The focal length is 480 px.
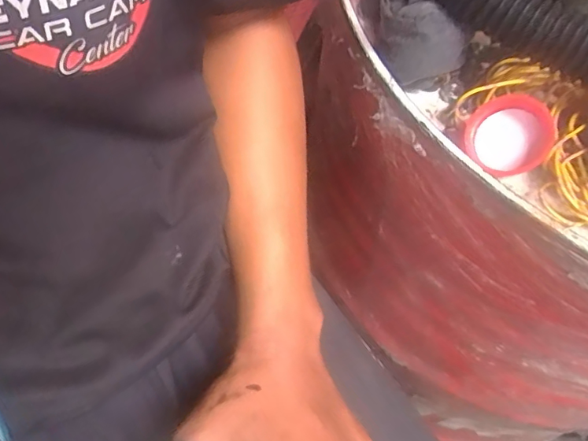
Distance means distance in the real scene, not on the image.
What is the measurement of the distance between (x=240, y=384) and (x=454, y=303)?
20.6 cm

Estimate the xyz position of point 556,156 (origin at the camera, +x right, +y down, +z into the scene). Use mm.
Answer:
(153, -37, 288)

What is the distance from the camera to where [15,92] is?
7.64 inches

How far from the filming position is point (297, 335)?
28.9 centimetres

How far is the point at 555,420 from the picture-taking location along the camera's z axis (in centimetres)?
49.5

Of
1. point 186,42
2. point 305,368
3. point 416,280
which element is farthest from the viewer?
point 416,280

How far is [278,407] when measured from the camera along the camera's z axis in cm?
25.6

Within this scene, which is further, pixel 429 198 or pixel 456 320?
pixel 456 320

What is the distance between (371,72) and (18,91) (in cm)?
21.2

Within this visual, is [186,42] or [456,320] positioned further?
[456,320]

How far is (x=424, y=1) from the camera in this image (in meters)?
0.29

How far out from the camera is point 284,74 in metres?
0.33

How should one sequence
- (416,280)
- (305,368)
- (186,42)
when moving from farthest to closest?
(416,280) → (305,368) → (186,42)

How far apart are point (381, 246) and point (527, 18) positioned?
0.21 meters

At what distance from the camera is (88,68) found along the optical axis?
191 mm

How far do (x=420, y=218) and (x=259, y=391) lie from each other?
6.86 inches

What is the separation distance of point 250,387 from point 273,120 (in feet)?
0.56

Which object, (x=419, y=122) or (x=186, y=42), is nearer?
(x=186, y=42)

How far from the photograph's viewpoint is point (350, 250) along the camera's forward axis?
482 millimetres

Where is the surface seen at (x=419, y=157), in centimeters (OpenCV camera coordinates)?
(8.1, -4.0, 31.5)

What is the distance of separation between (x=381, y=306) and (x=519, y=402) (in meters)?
0.16

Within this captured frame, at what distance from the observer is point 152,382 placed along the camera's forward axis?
31.2 cm

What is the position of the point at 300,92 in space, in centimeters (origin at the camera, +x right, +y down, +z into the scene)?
(0.4, -8.9, 33.6)
